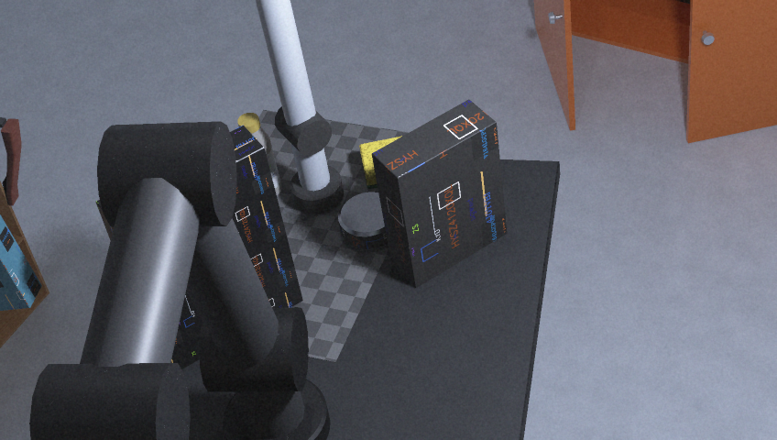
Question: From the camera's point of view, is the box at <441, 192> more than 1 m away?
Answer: Yep.

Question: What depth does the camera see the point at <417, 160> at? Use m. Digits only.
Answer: 1.83

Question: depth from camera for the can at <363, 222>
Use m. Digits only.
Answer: 2.01

